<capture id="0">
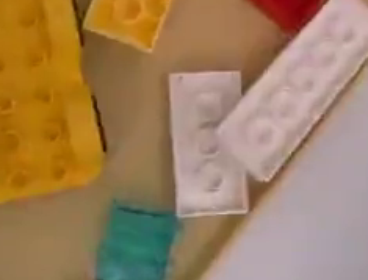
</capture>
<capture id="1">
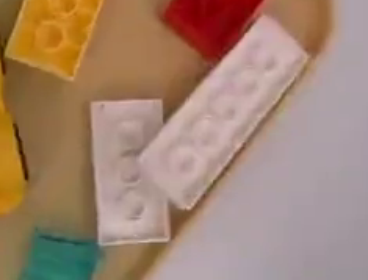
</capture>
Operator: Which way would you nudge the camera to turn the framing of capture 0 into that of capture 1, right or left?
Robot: Right.
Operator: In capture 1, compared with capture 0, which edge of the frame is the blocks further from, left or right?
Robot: Right.
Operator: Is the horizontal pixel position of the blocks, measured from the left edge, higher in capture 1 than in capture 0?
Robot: No.
